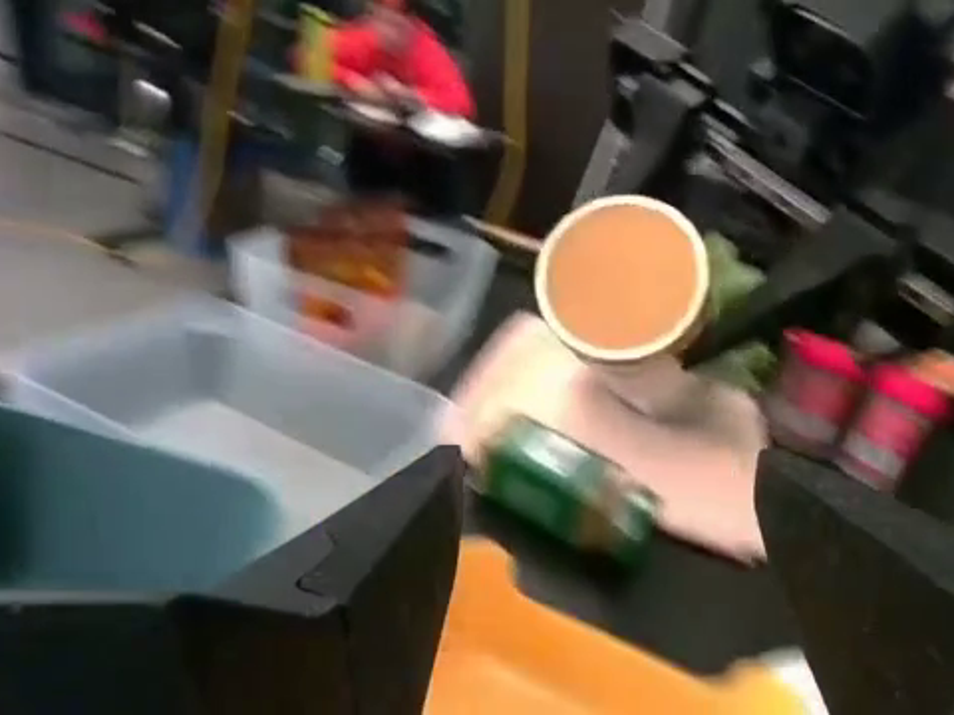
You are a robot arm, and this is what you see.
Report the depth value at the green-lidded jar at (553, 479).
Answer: 36.3 centimeters.
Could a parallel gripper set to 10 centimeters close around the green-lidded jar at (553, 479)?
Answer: Yes.
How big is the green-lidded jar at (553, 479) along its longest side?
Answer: 10.6 centimeters.
